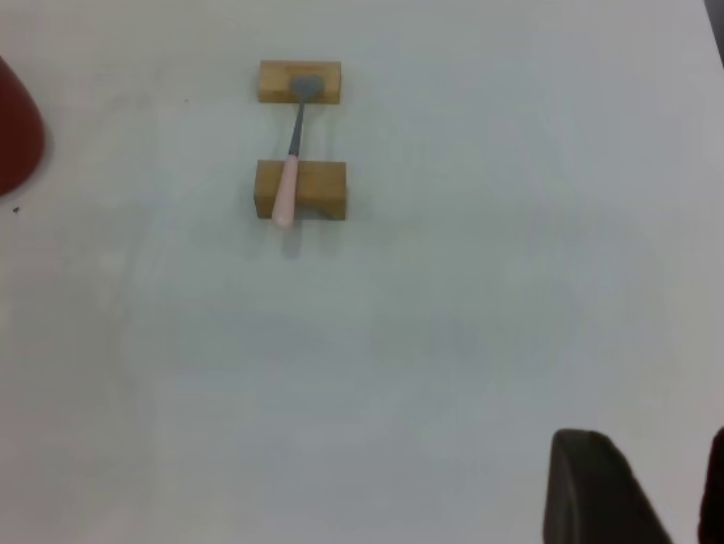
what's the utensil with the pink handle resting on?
It's resting across two brown blocks.
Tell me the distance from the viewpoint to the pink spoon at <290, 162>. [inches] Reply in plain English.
The z-distance from the camera to the pink spoon at <290, 162> is 21.1 inches.
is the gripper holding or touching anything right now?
No, the gripper isn't holding or touching anything.
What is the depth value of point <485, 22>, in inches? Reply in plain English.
Measured from the camera, point <485, 22> is 25.9 inches away.
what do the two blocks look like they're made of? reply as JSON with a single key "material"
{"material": "wood"}
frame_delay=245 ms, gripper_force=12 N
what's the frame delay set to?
The frame delay is 245 ms.
